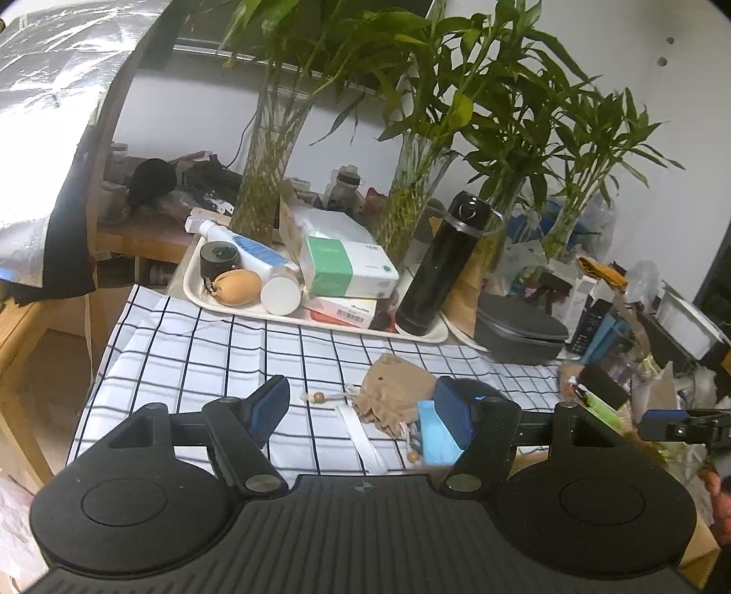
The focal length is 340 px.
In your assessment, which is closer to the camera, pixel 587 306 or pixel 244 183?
pixel 244 183

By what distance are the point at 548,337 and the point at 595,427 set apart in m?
0.54

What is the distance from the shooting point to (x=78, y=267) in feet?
1.30

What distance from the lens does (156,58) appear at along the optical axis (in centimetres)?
44.0

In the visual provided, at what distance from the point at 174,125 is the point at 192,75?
0.17 m

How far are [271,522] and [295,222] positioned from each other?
0.51 meters

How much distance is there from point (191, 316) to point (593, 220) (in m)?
1.52

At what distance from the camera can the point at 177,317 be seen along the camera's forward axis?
14.46 inches

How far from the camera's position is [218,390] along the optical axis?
31.3 cm

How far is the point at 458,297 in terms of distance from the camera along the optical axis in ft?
1.90

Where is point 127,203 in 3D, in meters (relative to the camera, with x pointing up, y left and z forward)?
(0.243, 0.568, 0.651)

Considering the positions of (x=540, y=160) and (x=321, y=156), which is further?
(x=321, y=156)

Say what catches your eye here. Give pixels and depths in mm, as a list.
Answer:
- cream tray [201, 297]: 412 mm
- blue face mask [434, 438]: 320 mm
- black flask [434, 274]: 498 mm
- tan drawstring pouch [395, 393]: 372 mm

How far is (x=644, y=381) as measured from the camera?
0.54 metres

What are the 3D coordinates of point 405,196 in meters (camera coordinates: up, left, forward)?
(0.184, -0.074, 0.557)

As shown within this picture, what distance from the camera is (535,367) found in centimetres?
59.4

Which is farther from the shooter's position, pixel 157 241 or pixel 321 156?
pixel 321 156

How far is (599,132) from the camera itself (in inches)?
23.00
